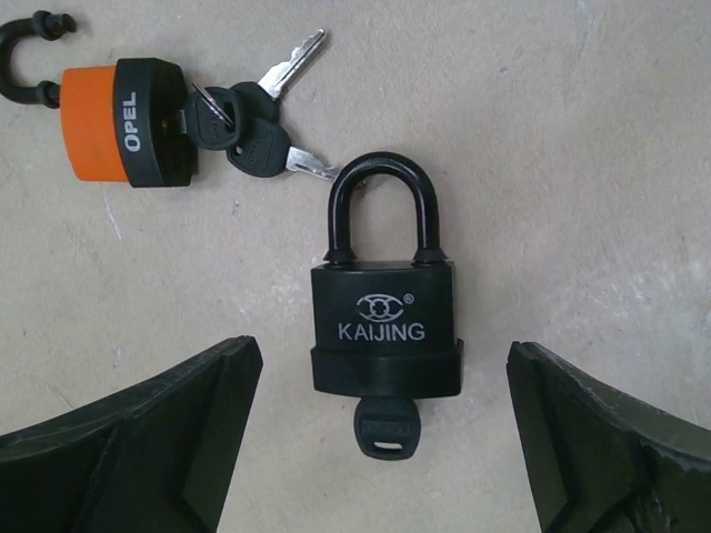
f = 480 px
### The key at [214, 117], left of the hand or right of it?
left

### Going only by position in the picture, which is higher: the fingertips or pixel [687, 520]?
The fingertips.

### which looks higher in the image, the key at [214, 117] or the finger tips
The key at [214, 117].

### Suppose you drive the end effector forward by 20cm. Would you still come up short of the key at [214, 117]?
No.

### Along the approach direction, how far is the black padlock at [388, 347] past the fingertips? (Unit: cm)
1.3

